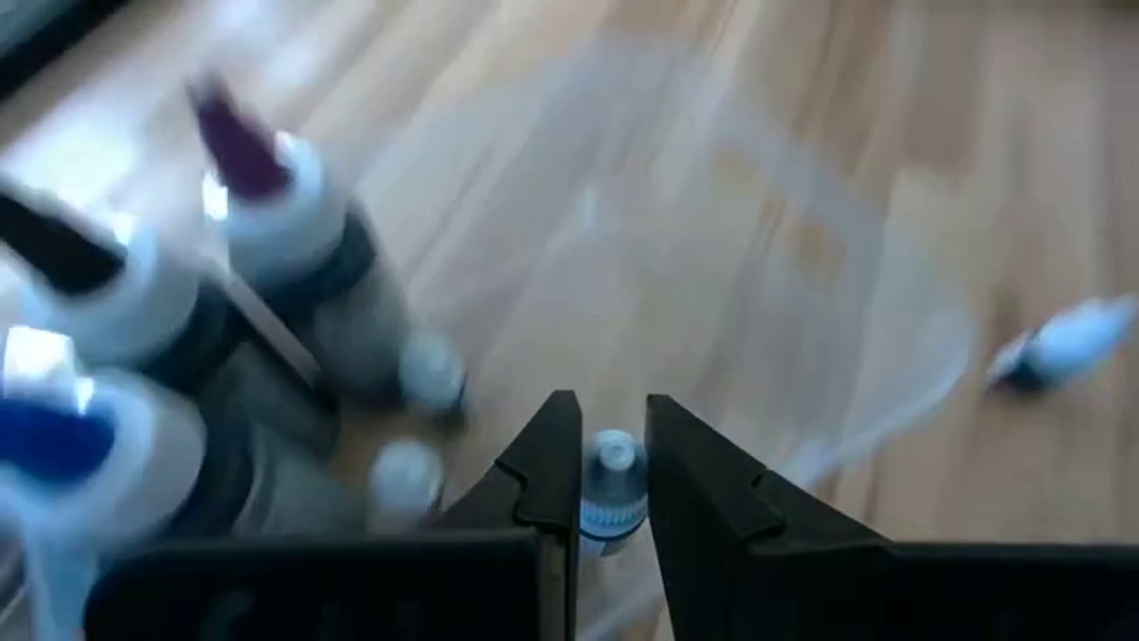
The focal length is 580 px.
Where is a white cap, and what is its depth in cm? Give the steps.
Location: (404, 478)
Opposite edges: (369, 485), (442, 485)
Span in the image = 442 - 369 = 73 px
True span ~ 2.0 cm
Distance = focal length * true span / span in the image = 580 * 2.0 / 73 = 15.9 cm
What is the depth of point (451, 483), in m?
0.199
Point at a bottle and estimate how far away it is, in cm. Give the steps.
Location: (306, 257)
Opposite edges: (246, 280), (350, 200)
Span in the image = sqrt((350 - 246)**2 + (280 - 200)**2) = 131 px
True span ~ 3.3 cm
Distance = focal length * true span / span in the image = 580 * 3.3 / 131 = 14.6 cm
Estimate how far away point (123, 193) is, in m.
0.261
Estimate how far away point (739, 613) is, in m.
0.063
